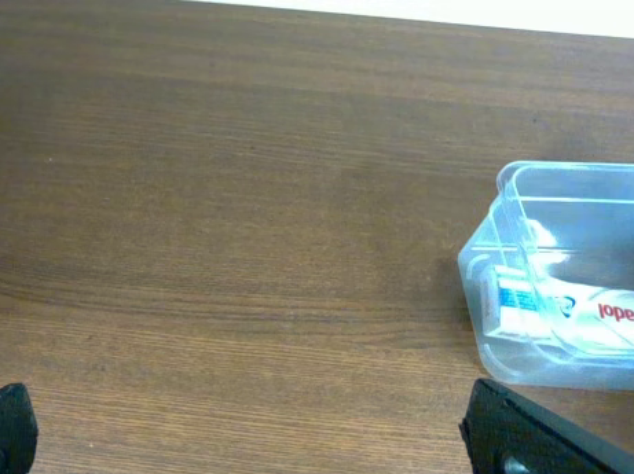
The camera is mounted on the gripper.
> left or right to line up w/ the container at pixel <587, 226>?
Pretty sure it's right.
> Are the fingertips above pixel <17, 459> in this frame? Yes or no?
Yes.
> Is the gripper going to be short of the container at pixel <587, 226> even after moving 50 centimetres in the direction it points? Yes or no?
No.
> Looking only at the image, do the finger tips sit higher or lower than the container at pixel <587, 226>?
In the image, the finger tips appear lower than the container at pixel <587, 226>.
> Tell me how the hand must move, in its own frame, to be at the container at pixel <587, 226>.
Move the gripper 26.4 centimetres right, 6.6 centimetres down and 25.3 centimetres forward.
